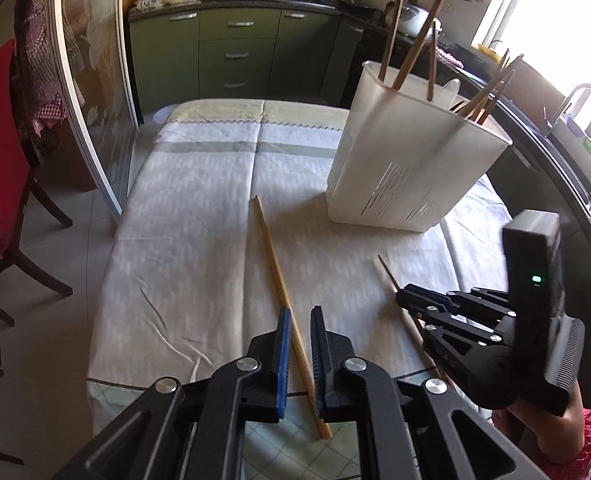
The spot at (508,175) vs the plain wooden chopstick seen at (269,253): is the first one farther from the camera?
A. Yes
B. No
A.
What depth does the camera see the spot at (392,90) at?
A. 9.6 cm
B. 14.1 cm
B.
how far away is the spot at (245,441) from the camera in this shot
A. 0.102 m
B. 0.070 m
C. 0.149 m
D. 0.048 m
C.
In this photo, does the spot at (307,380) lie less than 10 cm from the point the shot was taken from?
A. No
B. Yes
A.
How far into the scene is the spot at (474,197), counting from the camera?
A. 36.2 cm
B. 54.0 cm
A.
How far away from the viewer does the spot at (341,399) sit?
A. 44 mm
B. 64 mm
B.
